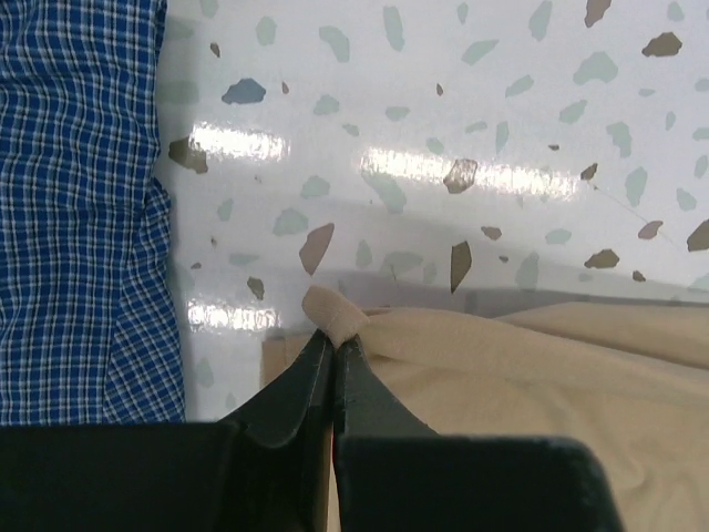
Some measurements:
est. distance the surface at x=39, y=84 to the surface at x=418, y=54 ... 15.8 cm.
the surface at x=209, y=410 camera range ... 23.0 cm.
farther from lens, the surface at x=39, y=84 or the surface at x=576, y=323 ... The surface at x=576, y=323.
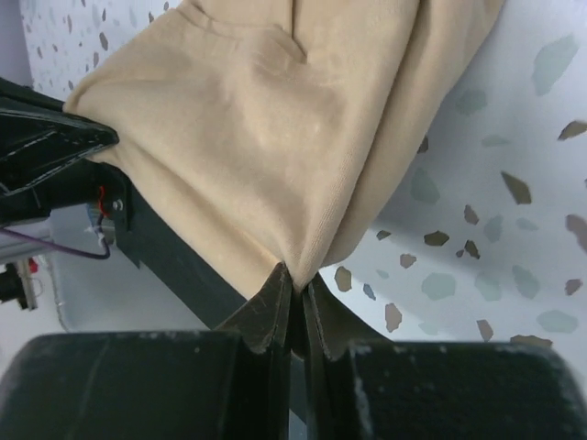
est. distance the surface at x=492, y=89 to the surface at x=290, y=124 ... 10.3 cm.
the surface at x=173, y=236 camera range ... 38.3 cm.
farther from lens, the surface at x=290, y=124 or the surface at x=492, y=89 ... The surface at x=290, y=124.
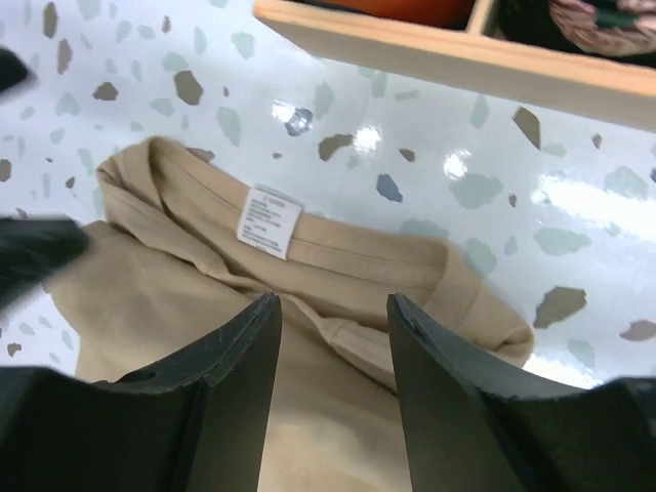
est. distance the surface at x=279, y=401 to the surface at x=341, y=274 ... 6.7 cm.
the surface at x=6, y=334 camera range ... 31.9 cm.
